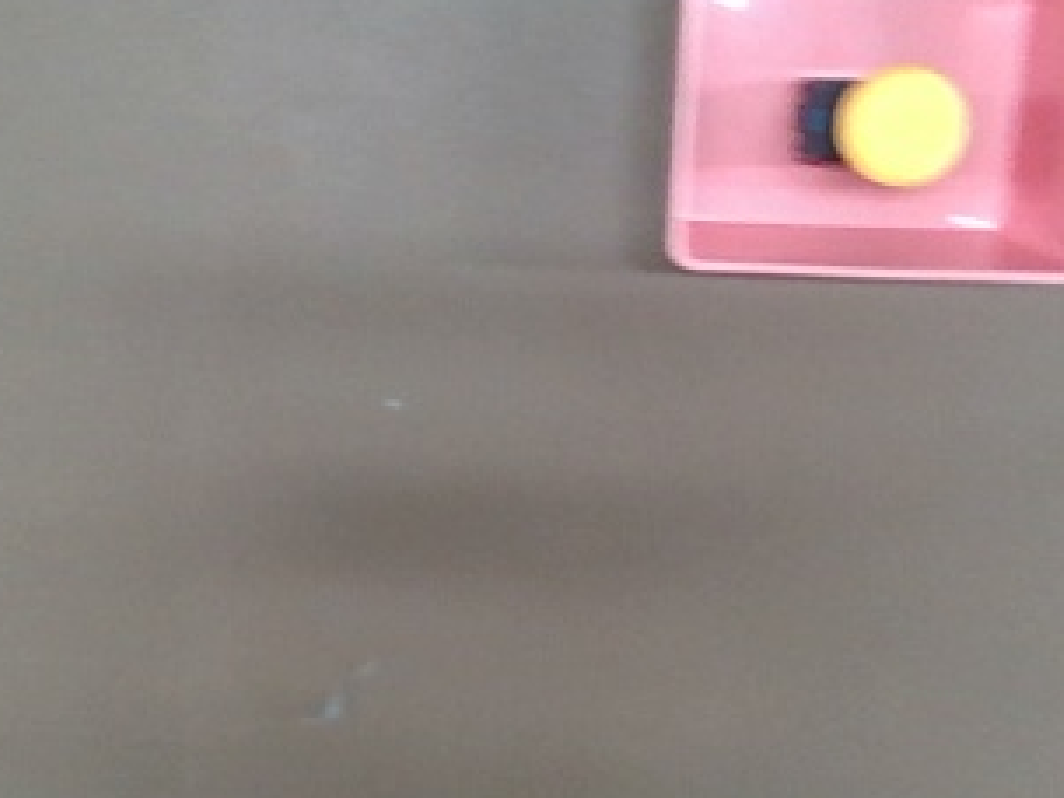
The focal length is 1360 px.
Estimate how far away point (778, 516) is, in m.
0.549
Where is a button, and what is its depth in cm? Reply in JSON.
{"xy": [904, 124], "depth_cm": 43.7}
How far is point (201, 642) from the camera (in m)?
0.572
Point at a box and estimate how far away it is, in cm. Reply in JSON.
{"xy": [726, 124], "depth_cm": 51.7}
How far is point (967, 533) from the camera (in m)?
0.547
